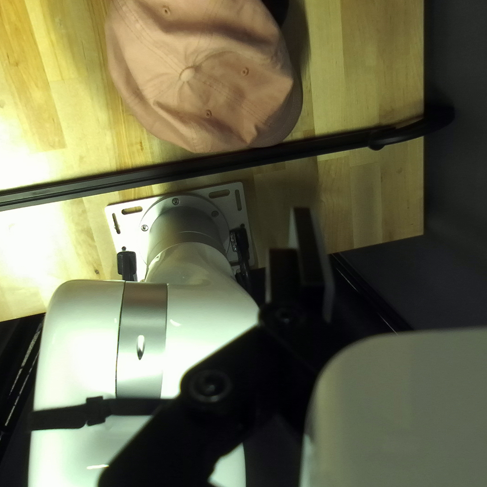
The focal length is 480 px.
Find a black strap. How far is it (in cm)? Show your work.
Location: (62, 418)
Opposite edges: (31, 423), (159, 398)
Apparent size = √((159 - 31)² + (423 - 398)²) = 130 px
Actual size ≈ 9.6 cm
Depth = focal length × actual size / apparent size = 480 × 9.6 / 130 = 35.4 cm
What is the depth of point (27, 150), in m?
0.60
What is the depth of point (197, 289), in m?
0.39
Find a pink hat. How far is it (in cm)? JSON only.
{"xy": [198, 58], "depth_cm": 44.2}
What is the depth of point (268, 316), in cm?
10.2
